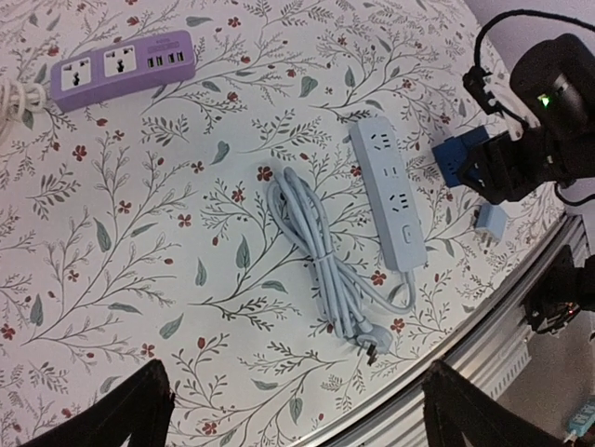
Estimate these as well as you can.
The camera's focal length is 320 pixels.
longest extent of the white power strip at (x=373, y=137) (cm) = 17.3
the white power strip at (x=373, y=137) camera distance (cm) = 33.3
